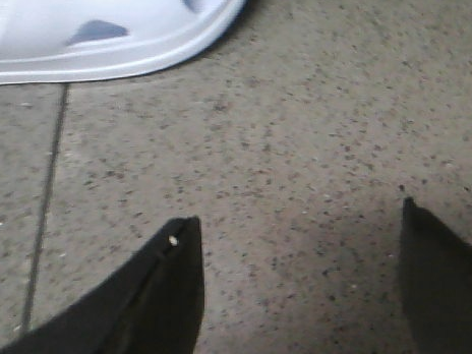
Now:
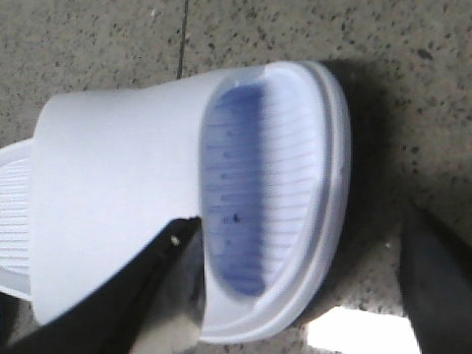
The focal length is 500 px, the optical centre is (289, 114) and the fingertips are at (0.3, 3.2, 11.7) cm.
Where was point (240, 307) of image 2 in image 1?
[190, 15]
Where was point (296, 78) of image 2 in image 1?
out of view
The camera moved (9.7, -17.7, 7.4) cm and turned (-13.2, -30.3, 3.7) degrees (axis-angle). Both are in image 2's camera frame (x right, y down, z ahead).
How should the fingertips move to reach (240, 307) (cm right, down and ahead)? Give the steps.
Same point in image 1: (190, 15)
Lens distortion: small
Without the rotation = (190, 15) rotated by (13.2, 30.3, -3.7) degrees = (455, -123)
Parallax in y = -123 - 307 = -430 px
Pixels from centre = -123 - 114 = -237 px
Depth = (focal length × move down - pixels from centre × move ahead) / parallax = (500 × (-17.7) - (-237) × 7.4) / (-430) = (-8850 - (-1753.8)) / (-430) = -7096.2 / (-430) = 16.5 cm
Right of the camera = (x - centre x) × depth / focal length = (240 - 289) × 16.5 / 500 = -1.6 cm
Down from the camera = (y - centre y) × depth / focal length = (307 - 114) × 16.5 / 500 = 6.4 cm
Offset = (right, down, depth) - fingertips = (-1.6, 6.4, 16.5) - (0.3, 3.2, 11.7) = (-1.9, 3.2, 4.8) cm
Between the fingers? no
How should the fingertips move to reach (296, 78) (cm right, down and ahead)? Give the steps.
Same point in image 1: out of view, so can't triangulate
Depth ≈ 17.4 cm
Right of the camera = (x - centre x) × depth / focal length = (296 - 289) × 17.4 / 500 = 0.2 cm
Down from the camera = (y - centre y) × depth / focal length = (78 - 114) × 17.4 / 500 = -1.3 cm
Offset = (right, down, depth) - fingertips = (0.2, -1.3, 17.4) - (0.3, 3.2, 11.7) = (-0.1, -4.5, 5.7) cm
Between the fingers? no
